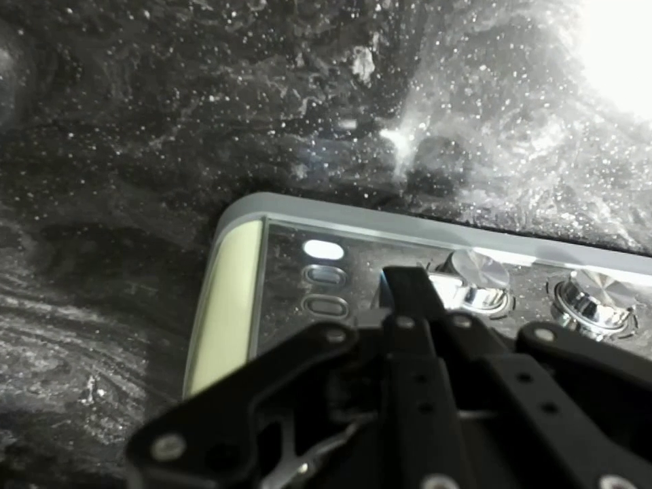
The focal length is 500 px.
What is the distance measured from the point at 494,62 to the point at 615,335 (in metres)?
0.124

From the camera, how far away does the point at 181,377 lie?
30.4 cm

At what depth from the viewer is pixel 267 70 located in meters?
0.204

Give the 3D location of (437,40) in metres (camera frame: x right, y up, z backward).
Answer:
(0.045, 0.083, -0.203)

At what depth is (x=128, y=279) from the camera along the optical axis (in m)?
0.259

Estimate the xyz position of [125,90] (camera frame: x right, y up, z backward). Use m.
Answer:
(-0.083, 0.064, -0.204)

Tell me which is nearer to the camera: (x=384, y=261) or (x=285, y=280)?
(x=285, y=280)

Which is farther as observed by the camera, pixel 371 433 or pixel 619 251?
pixel 619 251

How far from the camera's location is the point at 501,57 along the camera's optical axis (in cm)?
20.9

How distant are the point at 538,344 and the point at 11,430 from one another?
0.348 metres

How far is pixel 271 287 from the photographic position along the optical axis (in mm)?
183

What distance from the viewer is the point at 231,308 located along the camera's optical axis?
0.174 metres

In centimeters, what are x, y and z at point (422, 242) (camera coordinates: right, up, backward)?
(4.4, 0.1, -22.7)

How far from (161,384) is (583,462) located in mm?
277

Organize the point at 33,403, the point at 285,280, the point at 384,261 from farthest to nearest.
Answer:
the point at 33,403
the point at 384,261
the point at 285,280

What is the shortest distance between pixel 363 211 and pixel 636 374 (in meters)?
0.142

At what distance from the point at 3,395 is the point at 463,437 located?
321 mm

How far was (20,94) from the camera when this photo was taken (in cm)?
20.2

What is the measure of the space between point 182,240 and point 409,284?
0.445 feet

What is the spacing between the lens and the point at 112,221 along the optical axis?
239 mm

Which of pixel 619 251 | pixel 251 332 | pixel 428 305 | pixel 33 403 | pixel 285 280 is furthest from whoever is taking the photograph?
pixel 33 403

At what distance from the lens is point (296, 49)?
7.88 inches

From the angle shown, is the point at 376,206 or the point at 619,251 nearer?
the point at 376,206
